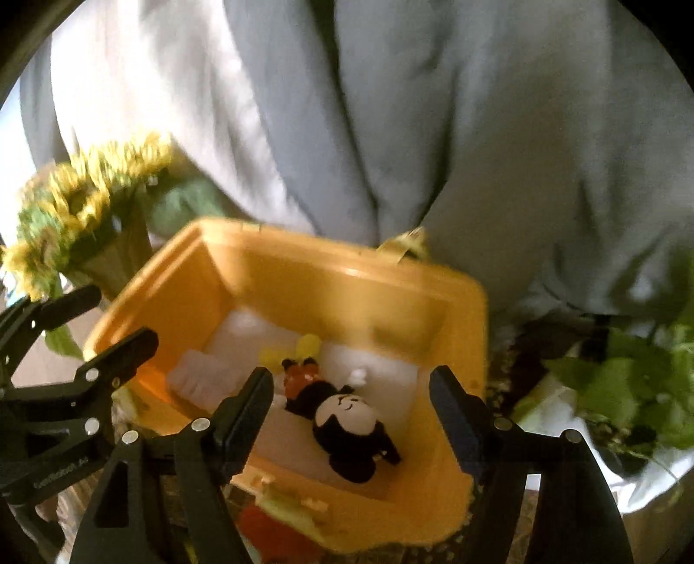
how far away is pixel (518,193) from the camera in this shot
13.4 cm
How much distance separates the camera from pixel (256,486)?
9.9 cm
What's the range from the camera to pixel (207,281)?
27.2 cm
